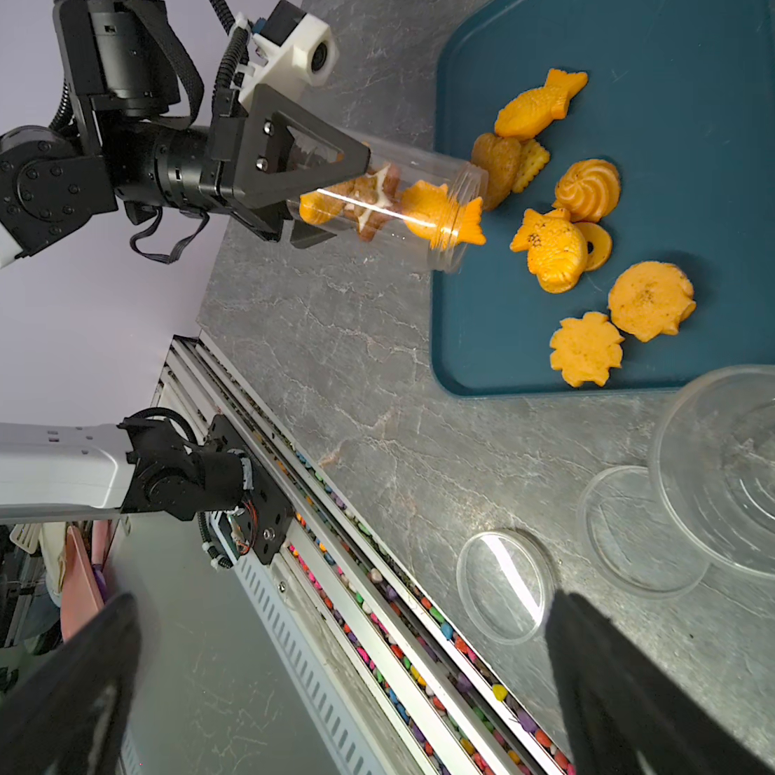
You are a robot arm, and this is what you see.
In image space, the end effector points at the teal tray near [723, 57] after moving up.
The gripper's remaining advance to be level with the teal tray near [723, 57] is 25.4 centimeters.
The horizontal offset in the image from the tool tip to the teal tray near [723, 57] is 21.7 centimeters to the right.
